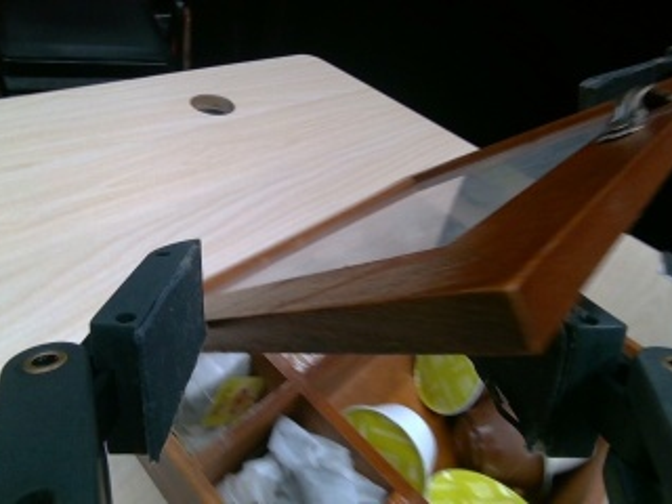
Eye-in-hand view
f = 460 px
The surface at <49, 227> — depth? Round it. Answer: 31 cm
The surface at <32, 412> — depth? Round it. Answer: 5 cm
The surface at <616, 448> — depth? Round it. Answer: 7 cm
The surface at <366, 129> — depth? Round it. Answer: 55 cm
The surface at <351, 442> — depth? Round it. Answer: 20 cm
